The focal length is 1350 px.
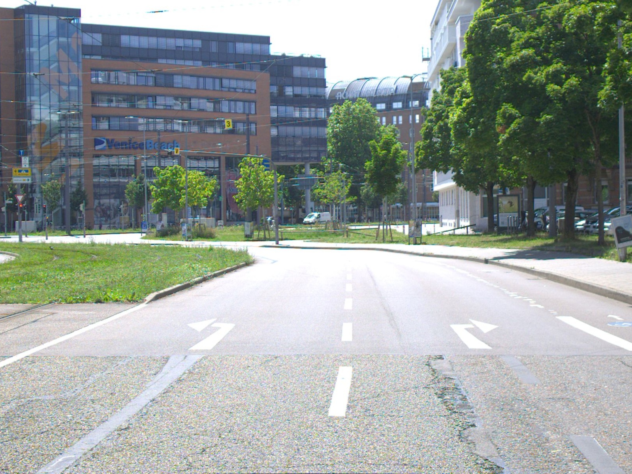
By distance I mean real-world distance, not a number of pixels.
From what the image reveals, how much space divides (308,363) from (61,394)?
2.95 metres

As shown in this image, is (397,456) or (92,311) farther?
(92,311)

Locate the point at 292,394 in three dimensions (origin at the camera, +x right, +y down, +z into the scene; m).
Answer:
(-0.19, 1.29, 11.22)

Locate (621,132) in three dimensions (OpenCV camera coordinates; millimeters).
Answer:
(10587, -3619, 47101)

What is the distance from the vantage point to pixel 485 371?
1279 centimetres

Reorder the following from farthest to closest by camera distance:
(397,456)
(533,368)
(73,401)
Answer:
(533,368) → (73,401) → (397,456)

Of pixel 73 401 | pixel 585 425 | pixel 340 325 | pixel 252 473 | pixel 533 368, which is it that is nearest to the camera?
pixel 252 473

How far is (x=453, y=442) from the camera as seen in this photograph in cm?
900

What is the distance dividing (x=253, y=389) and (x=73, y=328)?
670cm

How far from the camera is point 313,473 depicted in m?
7.90

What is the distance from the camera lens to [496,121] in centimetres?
5071

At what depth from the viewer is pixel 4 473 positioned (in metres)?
7.84

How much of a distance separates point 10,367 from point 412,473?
648cm

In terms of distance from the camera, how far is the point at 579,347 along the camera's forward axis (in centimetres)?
1566

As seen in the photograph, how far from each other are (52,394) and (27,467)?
3.22m

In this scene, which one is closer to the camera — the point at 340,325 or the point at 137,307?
the point at 340,325

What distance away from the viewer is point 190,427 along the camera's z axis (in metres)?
9.45

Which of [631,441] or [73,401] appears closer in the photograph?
[631,441]

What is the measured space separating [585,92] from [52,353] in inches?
1297

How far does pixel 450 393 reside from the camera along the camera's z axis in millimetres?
11314

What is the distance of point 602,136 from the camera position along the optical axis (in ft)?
156

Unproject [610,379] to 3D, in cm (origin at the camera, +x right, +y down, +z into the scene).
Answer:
(268, 129, 1238)

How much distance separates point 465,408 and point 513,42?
1587 inches
